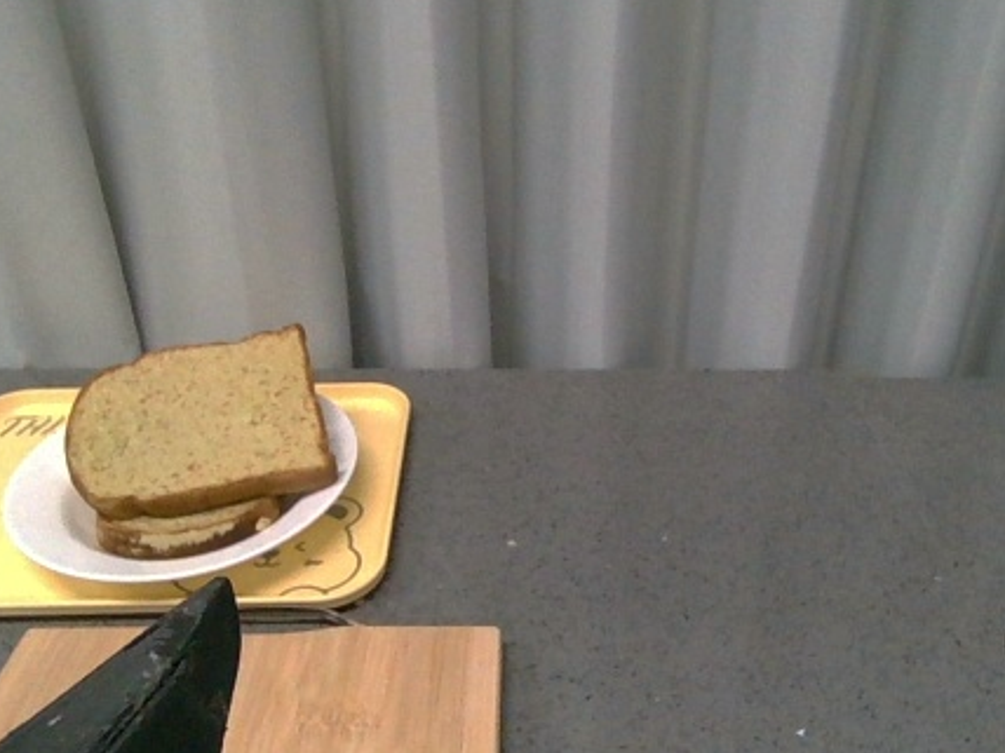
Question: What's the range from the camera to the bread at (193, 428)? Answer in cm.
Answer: It's 51.4 centimeters away.

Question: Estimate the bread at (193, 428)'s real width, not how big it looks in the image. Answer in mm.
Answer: Something like 136 millimeters.

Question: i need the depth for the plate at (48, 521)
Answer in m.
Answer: 0.519 meters, roughly.

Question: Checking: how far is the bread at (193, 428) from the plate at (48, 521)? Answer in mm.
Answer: Around 100 millimeters, point to point.

